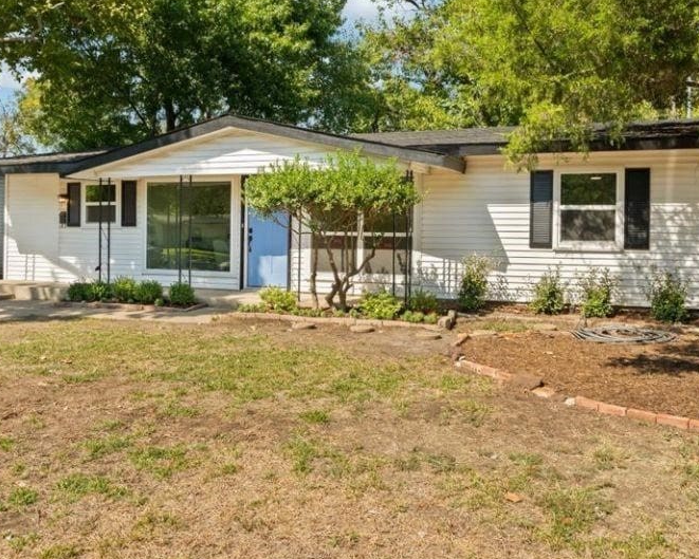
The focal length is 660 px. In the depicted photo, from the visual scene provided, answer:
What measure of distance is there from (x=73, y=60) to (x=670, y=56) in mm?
13948

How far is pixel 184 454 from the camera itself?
14.2ft

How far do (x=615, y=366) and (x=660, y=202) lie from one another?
4578 mm

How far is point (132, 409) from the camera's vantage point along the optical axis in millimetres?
5337

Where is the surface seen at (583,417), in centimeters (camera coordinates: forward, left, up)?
(521, -183, -107)

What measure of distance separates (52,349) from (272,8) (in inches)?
580

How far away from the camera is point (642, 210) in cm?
1046

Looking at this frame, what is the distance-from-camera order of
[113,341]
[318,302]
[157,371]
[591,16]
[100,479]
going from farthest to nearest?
[318,302]
[113,341]
[157,371]
[591,16]
[100,479]

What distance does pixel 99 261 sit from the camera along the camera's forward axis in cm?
1363

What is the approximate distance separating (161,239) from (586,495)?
1134 centimetres

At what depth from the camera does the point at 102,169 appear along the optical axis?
12.9 metres

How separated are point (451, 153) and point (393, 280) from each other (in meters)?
2.35

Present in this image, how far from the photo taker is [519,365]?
6937 mm

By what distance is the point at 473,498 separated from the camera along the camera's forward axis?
369 cm

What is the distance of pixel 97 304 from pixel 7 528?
9.22 metres

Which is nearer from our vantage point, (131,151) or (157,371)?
(157,371)

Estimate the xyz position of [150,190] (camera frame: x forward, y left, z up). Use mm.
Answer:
(13645, 4056, 1830)

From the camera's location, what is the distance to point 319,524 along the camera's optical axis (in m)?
3.39

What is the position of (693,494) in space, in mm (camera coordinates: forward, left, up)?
(3732, -1919, -1193)

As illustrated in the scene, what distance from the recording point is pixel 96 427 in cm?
488

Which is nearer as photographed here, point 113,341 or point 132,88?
point 113,341

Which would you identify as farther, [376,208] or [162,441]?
[376,208]

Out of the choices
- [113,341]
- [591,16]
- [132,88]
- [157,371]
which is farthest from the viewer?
[132,88]
